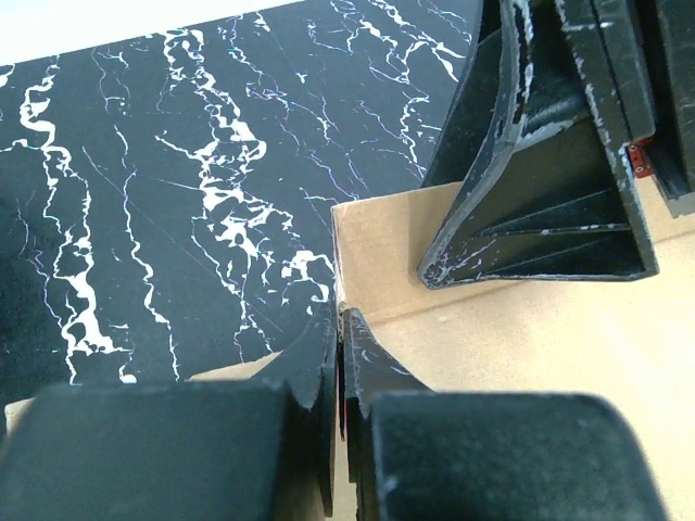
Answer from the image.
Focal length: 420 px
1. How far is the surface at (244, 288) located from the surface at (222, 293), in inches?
Around 0.5 in
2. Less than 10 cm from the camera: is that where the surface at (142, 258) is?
No
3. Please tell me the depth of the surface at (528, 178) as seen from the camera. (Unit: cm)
Around 12.5 cm
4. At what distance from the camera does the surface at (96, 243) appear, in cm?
Around 27.3 cm
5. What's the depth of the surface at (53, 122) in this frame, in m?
Around 0.340 m
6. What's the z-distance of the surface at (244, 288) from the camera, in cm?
Around 25.4 cm
